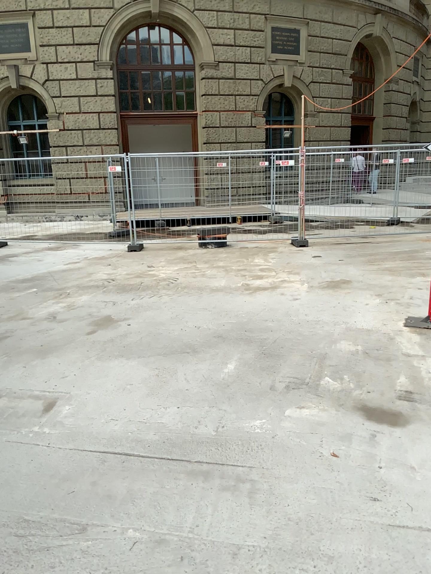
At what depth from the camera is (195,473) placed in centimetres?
233

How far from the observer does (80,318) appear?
16.1 ft

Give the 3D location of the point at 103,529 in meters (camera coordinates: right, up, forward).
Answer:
(-0.47, -1.01, 1.97)

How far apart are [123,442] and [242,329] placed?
2.10m

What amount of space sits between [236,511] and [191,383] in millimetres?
1357

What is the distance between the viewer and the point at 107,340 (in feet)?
14.0

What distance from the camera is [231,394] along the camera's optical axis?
3.17 metres

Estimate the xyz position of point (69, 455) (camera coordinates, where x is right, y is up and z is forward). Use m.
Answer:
(-0.77, -0.89, 2.50)

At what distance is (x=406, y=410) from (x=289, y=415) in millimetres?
729

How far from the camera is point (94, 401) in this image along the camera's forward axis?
3102 millimetres

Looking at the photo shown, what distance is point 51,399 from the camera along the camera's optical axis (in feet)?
10.3

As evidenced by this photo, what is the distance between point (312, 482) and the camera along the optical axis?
2.24m

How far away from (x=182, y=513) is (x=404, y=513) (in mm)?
950

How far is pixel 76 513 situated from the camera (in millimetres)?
2066

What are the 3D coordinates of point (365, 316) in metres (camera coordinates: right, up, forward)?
(1.53, -0.32, 4.88)

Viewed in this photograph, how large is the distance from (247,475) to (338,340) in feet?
7.04

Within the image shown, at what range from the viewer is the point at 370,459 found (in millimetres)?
2416
